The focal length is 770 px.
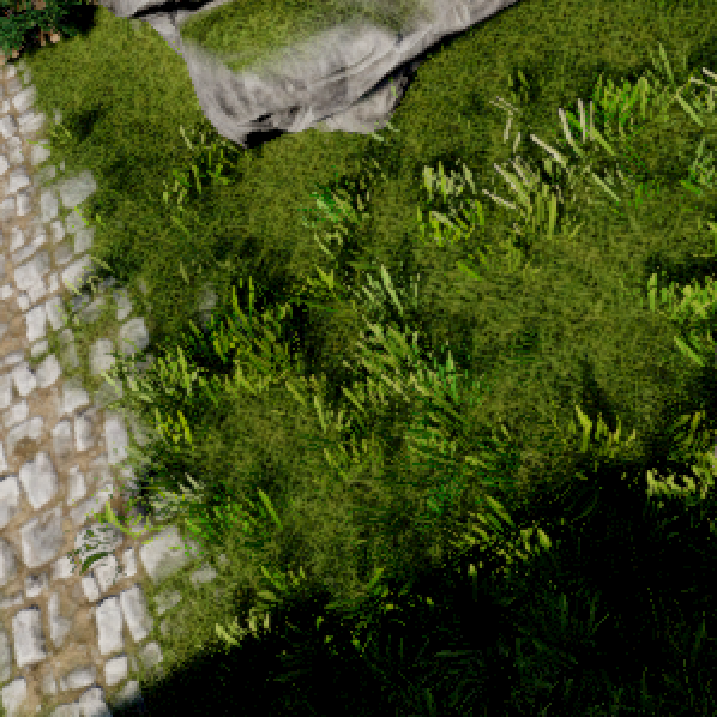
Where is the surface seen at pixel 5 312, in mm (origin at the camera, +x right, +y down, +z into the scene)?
(-3395, -452, 7165)

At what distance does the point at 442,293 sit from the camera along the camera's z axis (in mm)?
6192

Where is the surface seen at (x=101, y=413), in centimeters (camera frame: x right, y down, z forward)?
(-217, 43, 648)

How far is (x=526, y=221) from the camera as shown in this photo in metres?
6.07

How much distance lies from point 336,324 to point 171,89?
357 centimetres

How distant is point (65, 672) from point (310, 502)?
2098 millimetres

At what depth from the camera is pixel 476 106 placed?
6.84 metres

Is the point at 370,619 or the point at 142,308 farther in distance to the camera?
the point at 142,308

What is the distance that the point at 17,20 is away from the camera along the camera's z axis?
25.9ft

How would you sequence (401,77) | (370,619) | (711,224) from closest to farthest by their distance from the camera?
(370,619), (711,224), (401,77)

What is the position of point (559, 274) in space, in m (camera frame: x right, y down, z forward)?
(1.52, -0.68, 5.97)

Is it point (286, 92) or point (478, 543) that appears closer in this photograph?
point (478, 543)

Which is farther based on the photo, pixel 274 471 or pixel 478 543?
pixel 274 471

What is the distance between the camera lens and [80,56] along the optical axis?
8.21m

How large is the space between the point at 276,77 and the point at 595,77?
2.85 metres

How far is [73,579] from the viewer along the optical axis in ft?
19.8

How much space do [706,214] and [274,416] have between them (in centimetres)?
359

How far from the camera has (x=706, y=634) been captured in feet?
15.0

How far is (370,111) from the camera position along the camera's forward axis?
6.99 m

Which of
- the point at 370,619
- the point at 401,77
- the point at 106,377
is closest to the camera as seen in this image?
the point at 370,619

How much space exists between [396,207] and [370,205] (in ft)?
0.86

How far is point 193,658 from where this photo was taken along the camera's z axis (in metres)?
5.60

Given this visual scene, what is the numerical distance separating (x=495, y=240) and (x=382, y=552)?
2.53 meters
